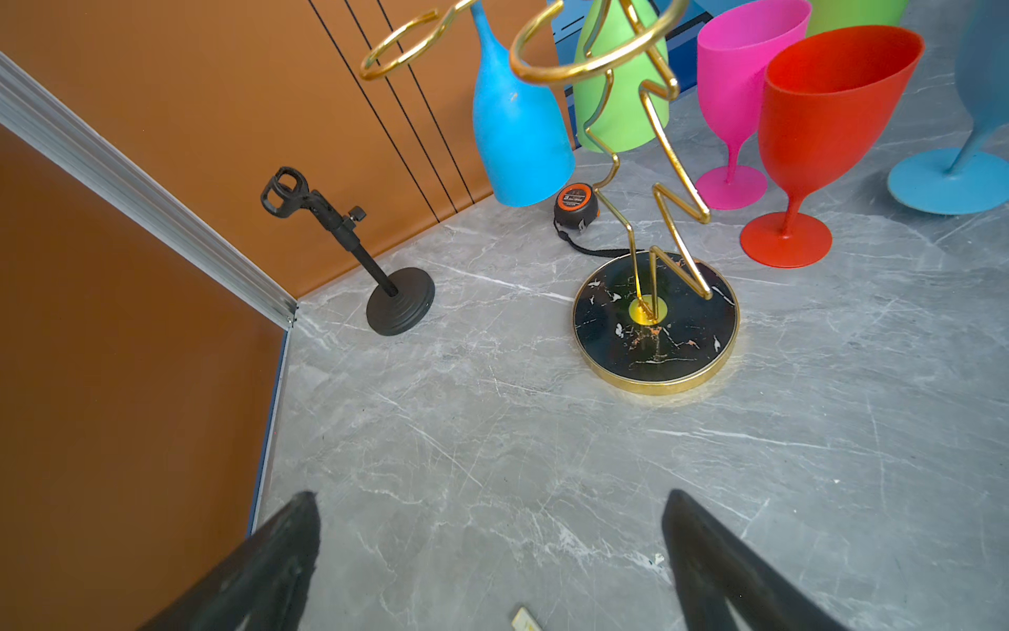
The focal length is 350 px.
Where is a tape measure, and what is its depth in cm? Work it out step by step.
Location: (576, 204)
Edge pixels: (576, 183), (576, 228)
Apparent span = 228 - 183 = 45 px
True span ≈ 6.0 cm
Distance = focal length * true span / apparent span = 350 * 6.0 / 45 = 46.7 cm
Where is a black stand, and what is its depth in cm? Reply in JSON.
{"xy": [401, 298], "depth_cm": 51.2}
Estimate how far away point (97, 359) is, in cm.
38.8
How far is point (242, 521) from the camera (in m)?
0.453
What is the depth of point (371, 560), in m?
0.343
